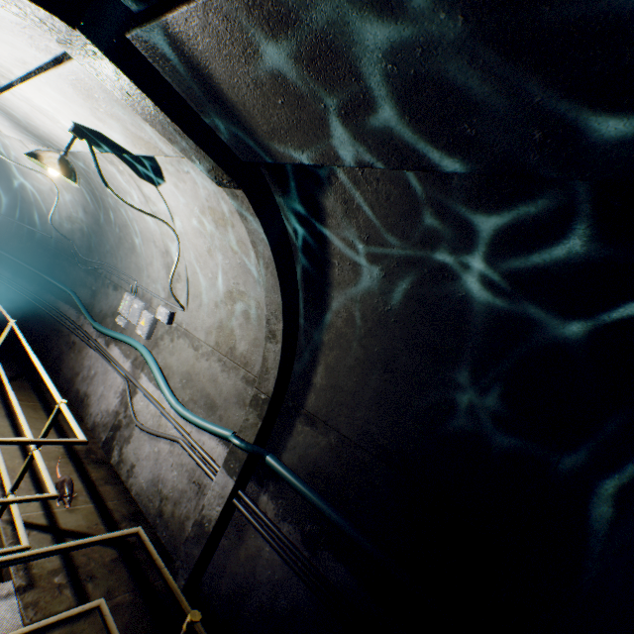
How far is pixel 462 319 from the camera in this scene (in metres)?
2.03

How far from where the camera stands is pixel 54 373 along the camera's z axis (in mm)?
6301

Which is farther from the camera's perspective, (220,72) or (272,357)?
(272,357)

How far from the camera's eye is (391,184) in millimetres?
1707

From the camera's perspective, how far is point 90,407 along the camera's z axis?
5.43 meters

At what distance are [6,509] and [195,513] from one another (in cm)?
183

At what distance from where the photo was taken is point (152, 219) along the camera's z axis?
14.9 ft

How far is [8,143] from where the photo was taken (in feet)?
19.9

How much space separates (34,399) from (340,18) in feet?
22.4

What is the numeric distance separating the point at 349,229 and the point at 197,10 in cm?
134

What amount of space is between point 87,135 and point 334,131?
3.20m

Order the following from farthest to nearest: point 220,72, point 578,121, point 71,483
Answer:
point 71,483
point 220,72
point 578,121

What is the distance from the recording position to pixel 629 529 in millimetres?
1795

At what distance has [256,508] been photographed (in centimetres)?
317

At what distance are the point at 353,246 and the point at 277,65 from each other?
1.23 m

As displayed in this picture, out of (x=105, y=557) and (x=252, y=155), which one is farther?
(x=105, y=557)

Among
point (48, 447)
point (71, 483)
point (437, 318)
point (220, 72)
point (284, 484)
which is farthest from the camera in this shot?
point (48, 447)

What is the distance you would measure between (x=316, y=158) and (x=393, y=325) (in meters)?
1.33

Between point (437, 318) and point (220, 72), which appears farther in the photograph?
point (437, 318)

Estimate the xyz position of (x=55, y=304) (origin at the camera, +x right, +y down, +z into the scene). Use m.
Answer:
(-5.56, -0.26, 6.76)

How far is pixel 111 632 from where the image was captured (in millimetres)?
1959

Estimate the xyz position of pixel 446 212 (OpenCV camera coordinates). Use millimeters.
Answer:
(668, -540, 1639)

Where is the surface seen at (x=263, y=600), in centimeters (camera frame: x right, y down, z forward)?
(-50, 265, 296)
